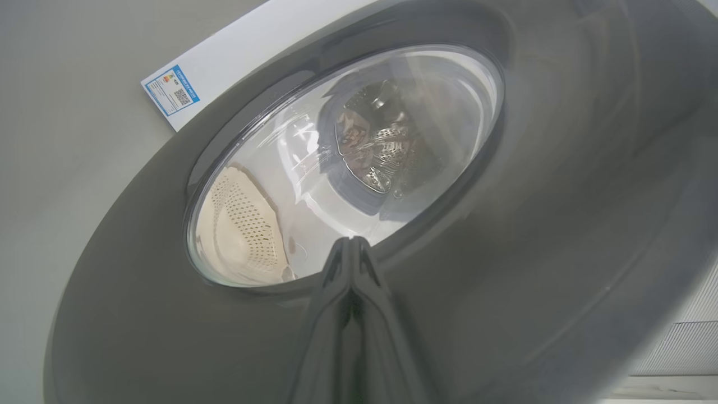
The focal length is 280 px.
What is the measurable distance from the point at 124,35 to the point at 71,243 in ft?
1.265

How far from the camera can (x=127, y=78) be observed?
1.587ft

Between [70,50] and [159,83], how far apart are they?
13.0 centimetres

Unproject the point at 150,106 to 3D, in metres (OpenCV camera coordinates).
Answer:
(-0.402, -0.176, 0.516)

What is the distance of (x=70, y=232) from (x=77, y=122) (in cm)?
17.4

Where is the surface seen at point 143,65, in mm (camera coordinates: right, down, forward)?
(-415, -256, 510)

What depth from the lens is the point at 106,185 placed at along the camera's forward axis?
436 mm

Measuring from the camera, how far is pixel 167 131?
53.6cm

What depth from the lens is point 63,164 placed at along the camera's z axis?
0.390 m

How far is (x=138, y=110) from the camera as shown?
1.627 feet

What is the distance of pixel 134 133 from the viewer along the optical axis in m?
0.487

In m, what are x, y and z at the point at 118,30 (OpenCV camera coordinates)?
(-0.442, -0.309, 0.478)

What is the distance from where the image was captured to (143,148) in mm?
495

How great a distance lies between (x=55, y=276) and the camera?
36.4cm

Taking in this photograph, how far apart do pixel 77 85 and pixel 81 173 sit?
14.6 cm

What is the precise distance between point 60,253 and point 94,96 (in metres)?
0.258

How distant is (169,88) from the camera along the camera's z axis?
503 mm

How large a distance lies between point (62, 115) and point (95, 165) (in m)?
0.086
